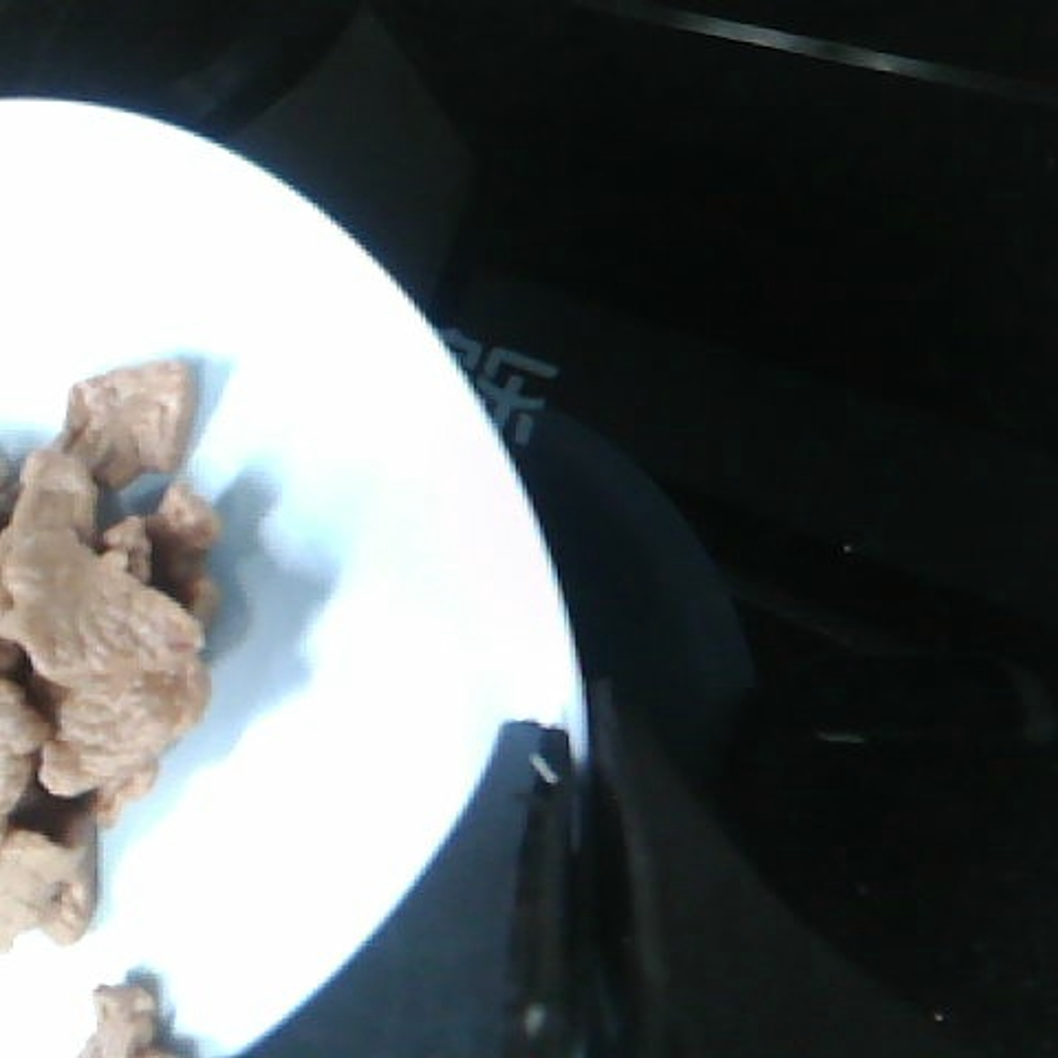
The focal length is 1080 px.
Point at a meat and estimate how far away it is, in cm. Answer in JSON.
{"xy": [126, 417], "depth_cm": 14.4}
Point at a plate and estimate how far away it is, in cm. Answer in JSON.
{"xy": [51, 243], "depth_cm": 14.1}
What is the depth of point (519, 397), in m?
0.188
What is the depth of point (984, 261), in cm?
16.8
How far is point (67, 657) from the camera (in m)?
0.134
